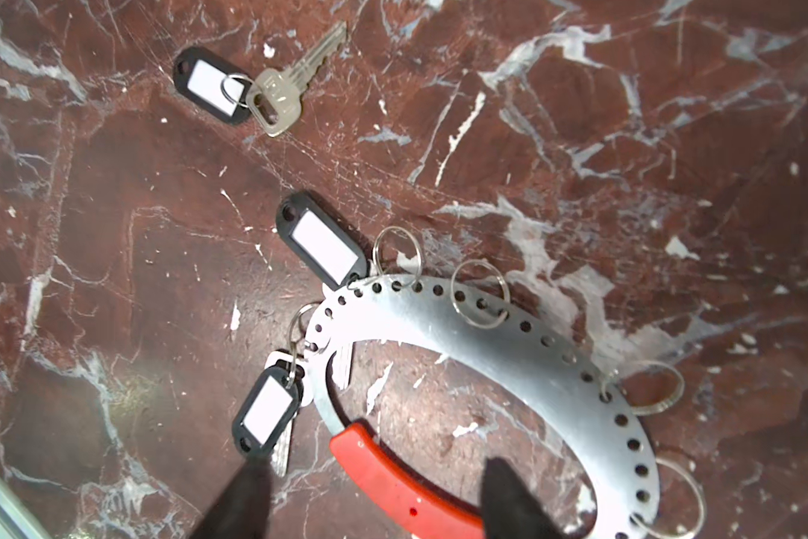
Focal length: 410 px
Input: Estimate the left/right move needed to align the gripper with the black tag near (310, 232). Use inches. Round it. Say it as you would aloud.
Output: One inch left
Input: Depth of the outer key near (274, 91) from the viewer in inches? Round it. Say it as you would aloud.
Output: Seven inches
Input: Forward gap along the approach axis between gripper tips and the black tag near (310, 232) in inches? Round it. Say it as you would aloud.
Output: Four inches
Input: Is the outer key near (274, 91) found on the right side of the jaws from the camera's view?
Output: No
